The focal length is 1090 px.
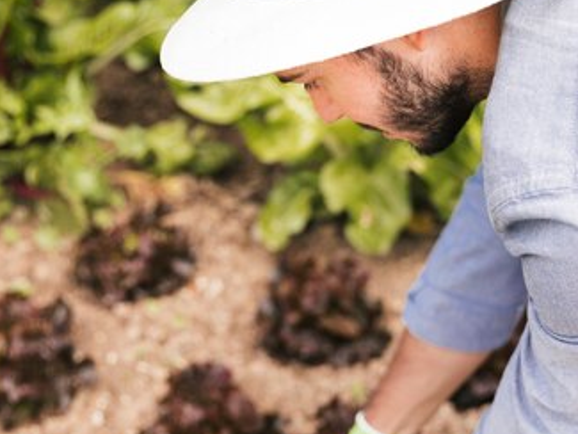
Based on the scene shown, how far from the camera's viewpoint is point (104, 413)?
268 centimetres

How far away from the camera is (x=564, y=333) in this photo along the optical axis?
1396mm

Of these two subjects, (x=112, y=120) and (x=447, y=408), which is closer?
(x=447, y=408)

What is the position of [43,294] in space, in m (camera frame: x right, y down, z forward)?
(-0.66, 0.21, 2.95)

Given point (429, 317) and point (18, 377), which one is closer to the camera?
point (429, 317)

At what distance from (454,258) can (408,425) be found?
41 centimetres

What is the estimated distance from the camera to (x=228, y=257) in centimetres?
304

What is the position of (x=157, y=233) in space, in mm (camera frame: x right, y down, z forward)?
(-347, 45, 2901)

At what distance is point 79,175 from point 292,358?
0.76 meters

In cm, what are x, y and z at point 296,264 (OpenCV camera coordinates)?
(2, 12, 280)

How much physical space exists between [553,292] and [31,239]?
6.67ft

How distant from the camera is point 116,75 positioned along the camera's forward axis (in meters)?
3.57

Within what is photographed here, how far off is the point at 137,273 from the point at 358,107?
4.73ft

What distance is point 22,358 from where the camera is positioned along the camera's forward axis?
2.60 meters

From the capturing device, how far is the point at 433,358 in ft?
6.94

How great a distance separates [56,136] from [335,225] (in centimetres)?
83

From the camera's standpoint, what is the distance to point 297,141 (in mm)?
2799

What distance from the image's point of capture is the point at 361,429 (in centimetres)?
222

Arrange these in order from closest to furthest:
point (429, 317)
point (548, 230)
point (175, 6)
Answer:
1. point (548, 230)
2. point (429, 317)
3. point (175, 6)

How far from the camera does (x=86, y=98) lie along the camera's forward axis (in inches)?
118

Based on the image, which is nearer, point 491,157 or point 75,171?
point 491,157

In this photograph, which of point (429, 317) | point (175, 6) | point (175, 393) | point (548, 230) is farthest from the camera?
point (175, 6)

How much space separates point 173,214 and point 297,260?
498 mm
